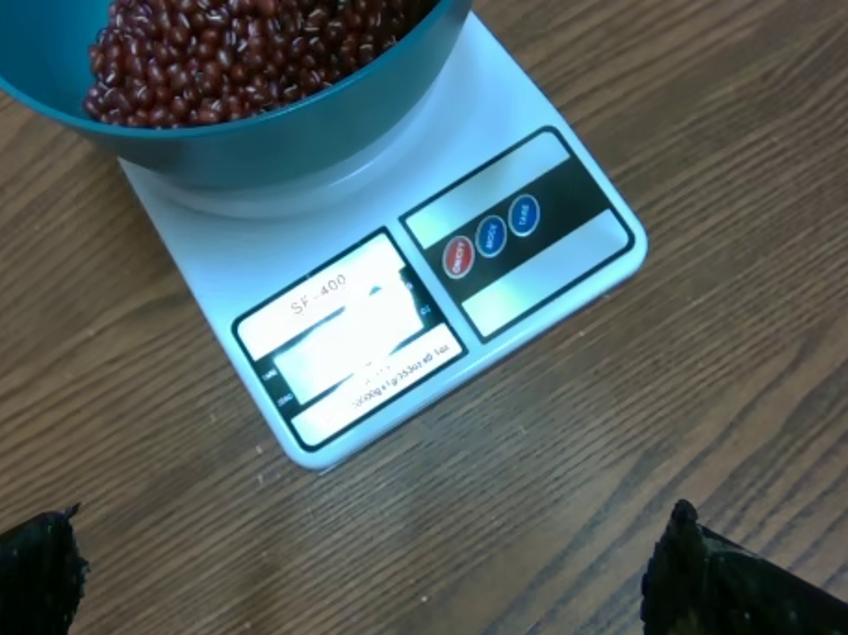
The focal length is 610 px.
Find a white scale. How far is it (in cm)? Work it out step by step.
Location: (383, 272)
Edges: (212, 324), (560, 113)
Size in the image = √((560 − 212)² + (324 − 113)²) = 407 px
True size ≈ 15.0 cm
Distance from the camera = focal length × true size ÷ size in the image = 610 × 15.0 ÷ 407 = 22.5 cm
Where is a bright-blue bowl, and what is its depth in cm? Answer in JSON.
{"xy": [25, 38], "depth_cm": 19.0}
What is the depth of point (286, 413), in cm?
21.2
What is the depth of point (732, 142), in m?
0.235
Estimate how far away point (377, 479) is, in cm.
21.9
